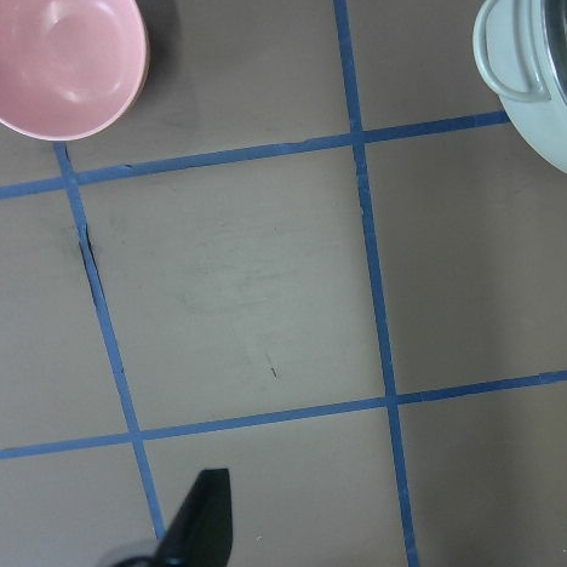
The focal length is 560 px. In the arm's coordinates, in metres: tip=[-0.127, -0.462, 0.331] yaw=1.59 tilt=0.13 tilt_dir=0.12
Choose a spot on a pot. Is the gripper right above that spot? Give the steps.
Pot: pixel (561, 55)
Spot straight below the gripper: (362, 253)
Gap right in the picture ≈ 0.113 m
Gap up in the picture ≈ 0.143 m
Picture right, in the arm's axes = (cos(yaw), sin(yaw)) = (cos(1.59), sin(1.59)) = (-0.019, 1.000)
Picture up, in the arm's axes = (-sin(yaw), cos(yaw)) = (-1.000, -0.019)
Move = gap right · picture right + gap up · picture up = 0.113 · (-0.019, 1.000) + 0.143 · (-1.000, -0.019) = (-0.145, 0.110) m
Goal = tip + move = (-0.127, -0.462) + (-0.145, 0.110) = (-0.272, -0.352) m
Length of the move = √((-0.145)² + 0.110²) = 0.182 m
Lined up (within 0.02 m)? 0.182 ≥ 0.02, so no
